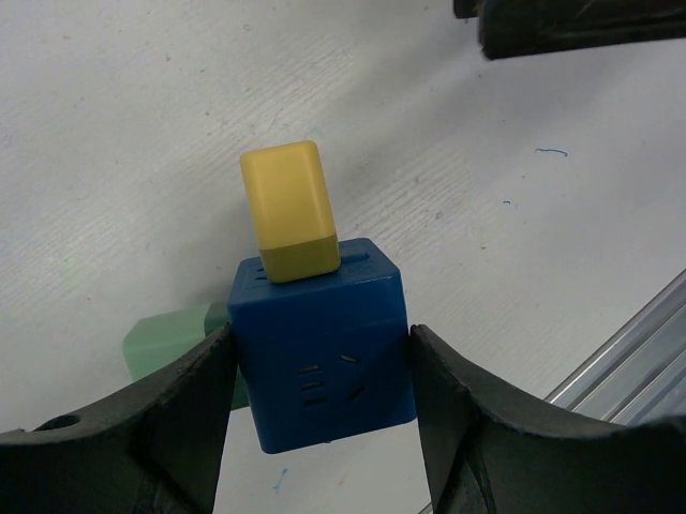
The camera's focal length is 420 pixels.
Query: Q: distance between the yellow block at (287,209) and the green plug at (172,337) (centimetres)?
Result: 6.7 cm
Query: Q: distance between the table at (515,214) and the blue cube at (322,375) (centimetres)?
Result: 17.9 cm
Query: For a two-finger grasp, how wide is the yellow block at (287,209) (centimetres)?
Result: 2.5 cm
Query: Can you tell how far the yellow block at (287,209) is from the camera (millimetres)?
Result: 133 mm
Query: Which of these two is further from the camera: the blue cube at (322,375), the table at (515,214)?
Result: The table
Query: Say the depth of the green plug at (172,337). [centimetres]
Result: 15.3 cm
